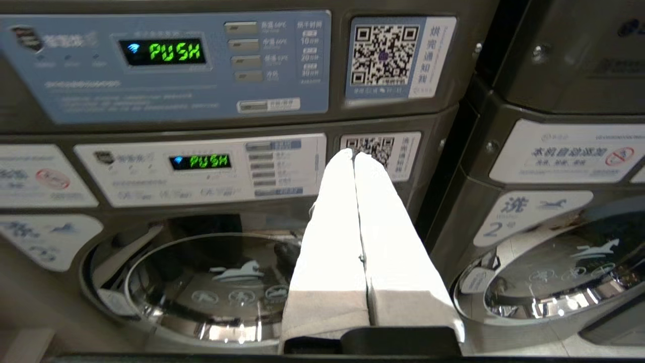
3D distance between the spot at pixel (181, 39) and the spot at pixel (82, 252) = 16.7 inches
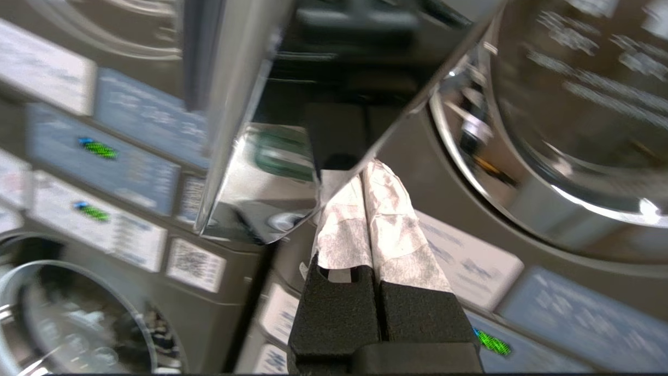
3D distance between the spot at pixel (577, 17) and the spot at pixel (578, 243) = 10.4 inches
